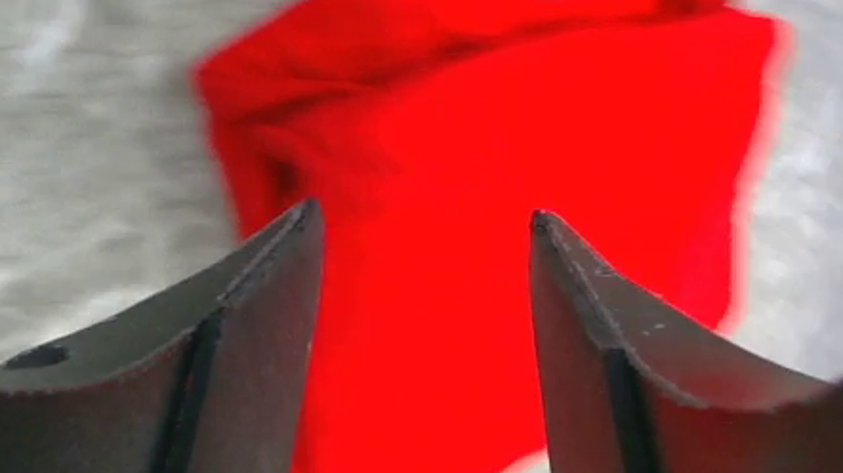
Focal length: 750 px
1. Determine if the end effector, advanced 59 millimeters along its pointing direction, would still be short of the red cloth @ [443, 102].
yes
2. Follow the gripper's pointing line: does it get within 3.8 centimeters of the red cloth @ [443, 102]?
no
